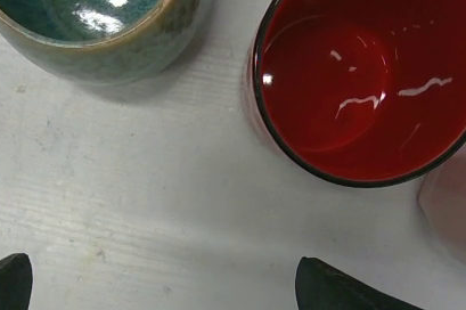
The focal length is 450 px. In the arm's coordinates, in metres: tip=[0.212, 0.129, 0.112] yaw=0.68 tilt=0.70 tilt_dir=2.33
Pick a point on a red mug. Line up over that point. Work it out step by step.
Red mug: pixel (373, 66)
Spot straight below the gripper: (179, 207)
Error right in the image ≈ 0.101 m
Error up in the image ≈ 0.078 m
Image right, in the arm's axes = (cos(yaw), sin(yaw)) = (cos(0.68), sin(0.68)) = (0.778, 0.629)
Image up, in the arm's axes = (-sin(yaw), cos(yaw)) = (-0.629, 0.778)
Move = error right × image right + error up × image up = 0.101 × (0.778, 0.629) + 0.078 × (-0.629, 0.778) = (0.030, 0.124) m
New position = tip + move = (0.212, 0.129) + (0.030, 0.124) = (0.242, 0.253) m
Distance to move = √(0.030² + 0.124²) = 0.128 m
Lined up to begin with (within 0.02 m)? 0.128 ≥ 0.02, so no
